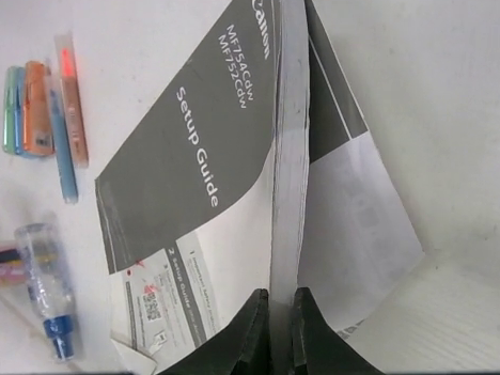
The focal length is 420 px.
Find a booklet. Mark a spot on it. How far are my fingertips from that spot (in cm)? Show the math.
Where the fingertips would meet: at (284, 297), depth ≈ 14.9 cm
Booklet: at (300, 184), depth ≈ 14.1 cm
Ahead = object depth - fingertip depth = 14.1 - 14.9 = -0.8 cm
Right of the fingertips ≈ 0.6 cm
Down from the fingertips ≈ -3.9 cm
Total distance = √(ahead² + right² + down²) = √((-0.8)² + 0.6² + (-3.9)²) = 4.0 cm
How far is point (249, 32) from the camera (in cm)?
19.0
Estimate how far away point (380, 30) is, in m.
0.227
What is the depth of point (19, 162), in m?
0.437
